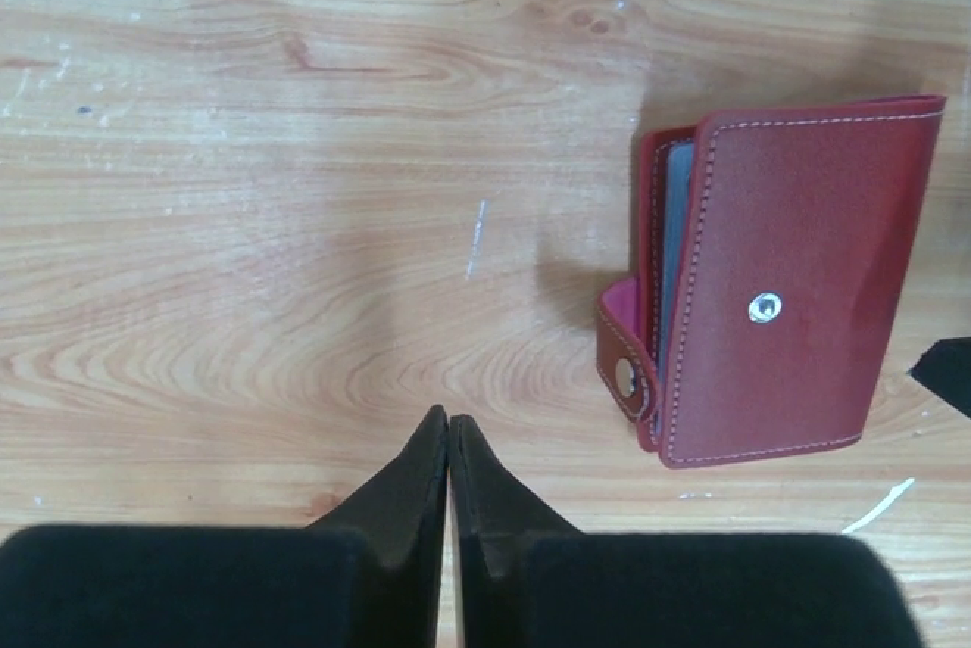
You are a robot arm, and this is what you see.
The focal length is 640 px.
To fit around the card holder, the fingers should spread 7.6cm.
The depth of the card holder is 17.6cm.
